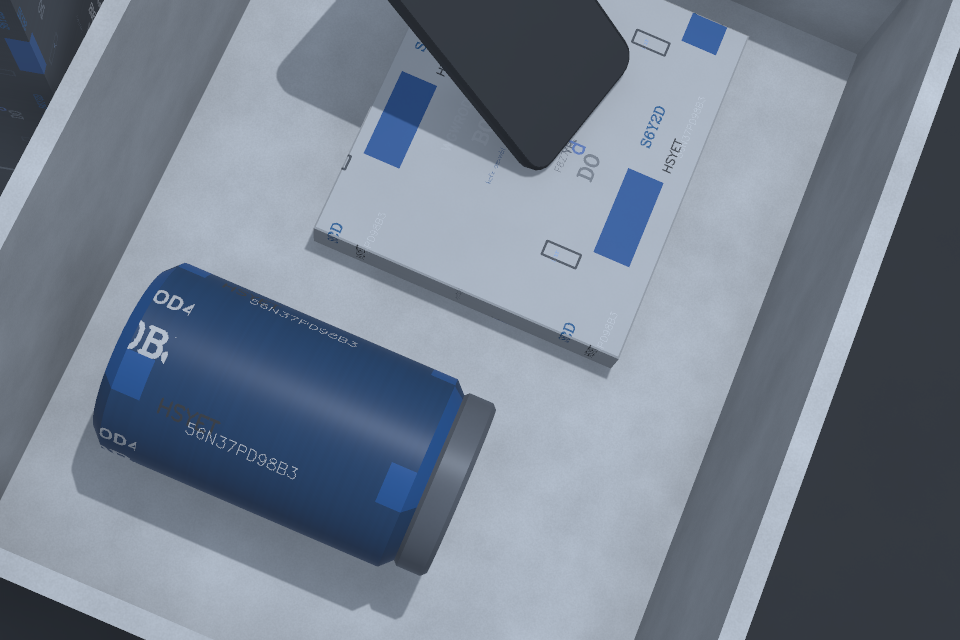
- What depth would a depth sensor at the camera report for the surface at (268, 193) in cm? Digits only.
= 74.0
- Check which of the box at (555, 220) and the jar at (290, 418) is farther from the camera.
= box
- In this picture, how far from the camera is the surface at (273, 578) in cm? Digits only.
= 69.9
- Depth-wise, which is further back, the surface at (584, 94) or the surface at (68, 234)?
= surface at (584, 94)
